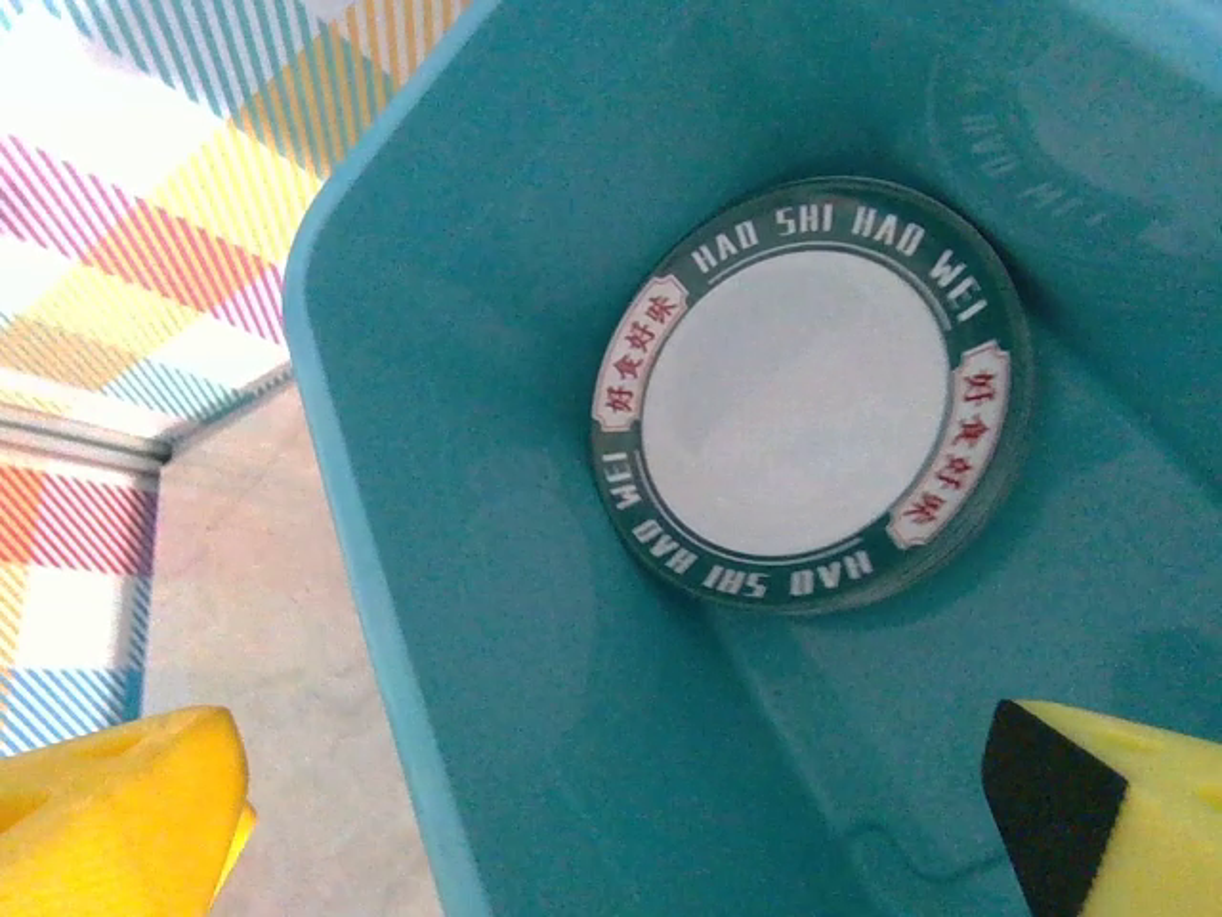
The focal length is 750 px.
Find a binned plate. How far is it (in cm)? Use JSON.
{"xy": [812, 396], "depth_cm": 31.3}
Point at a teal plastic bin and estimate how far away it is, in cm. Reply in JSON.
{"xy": [621, 746], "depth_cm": 24.5}
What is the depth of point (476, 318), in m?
0.329
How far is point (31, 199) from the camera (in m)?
0.431
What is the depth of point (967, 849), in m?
0.266
